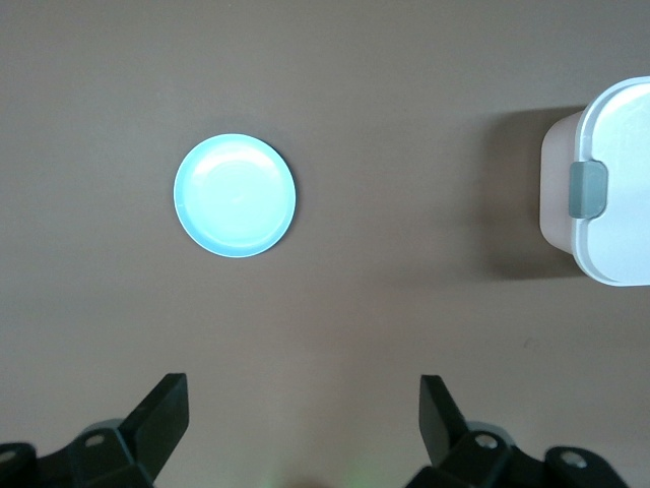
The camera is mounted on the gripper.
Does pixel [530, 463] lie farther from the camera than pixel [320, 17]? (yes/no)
no
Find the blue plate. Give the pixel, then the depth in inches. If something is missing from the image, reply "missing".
[235, 194], 23.6 inches
